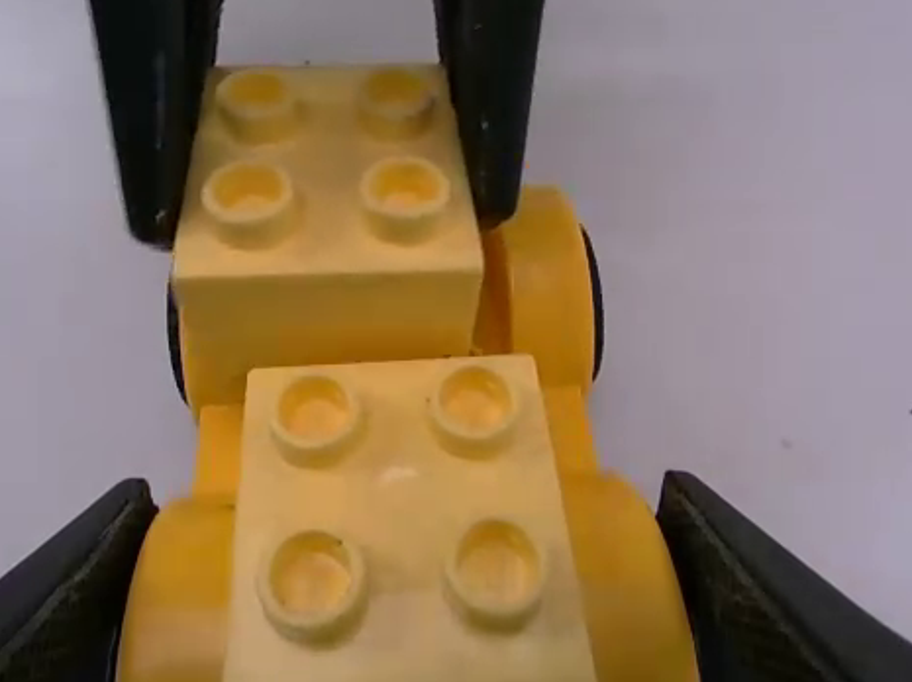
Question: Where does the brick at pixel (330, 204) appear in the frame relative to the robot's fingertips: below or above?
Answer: above

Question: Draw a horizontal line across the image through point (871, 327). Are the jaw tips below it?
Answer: yes

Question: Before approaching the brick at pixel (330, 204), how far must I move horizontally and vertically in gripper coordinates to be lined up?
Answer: 0.4 inches to the left; 1.5 inches up

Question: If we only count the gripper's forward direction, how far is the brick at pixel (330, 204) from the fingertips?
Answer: 0.3 inches

